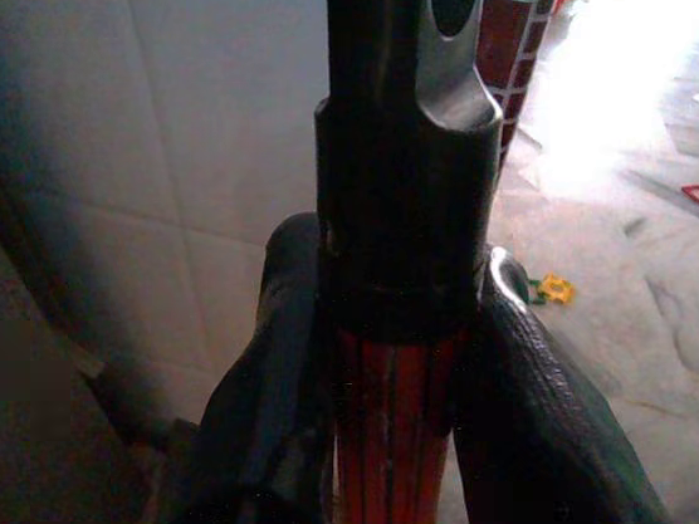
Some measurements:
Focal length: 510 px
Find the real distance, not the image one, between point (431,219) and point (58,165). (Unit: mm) The distance is about 464 millimeters.
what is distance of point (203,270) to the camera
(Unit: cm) Estimated at 48.2 centimeters.
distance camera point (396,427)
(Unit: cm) Its depth is about 8.1 centimeters.
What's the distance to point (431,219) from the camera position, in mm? 60 millimeters, roughly.
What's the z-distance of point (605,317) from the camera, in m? Roughly 1.080 meters.
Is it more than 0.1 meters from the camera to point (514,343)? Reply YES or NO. NO
